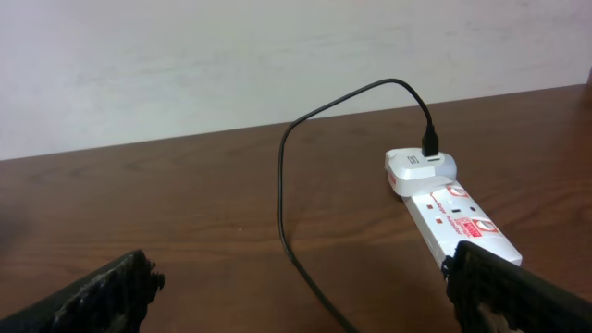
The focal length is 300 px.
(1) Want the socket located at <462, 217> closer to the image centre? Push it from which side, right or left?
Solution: right
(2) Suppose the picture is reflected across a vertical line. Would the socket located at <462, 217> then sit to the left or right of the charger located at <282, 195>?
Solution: left
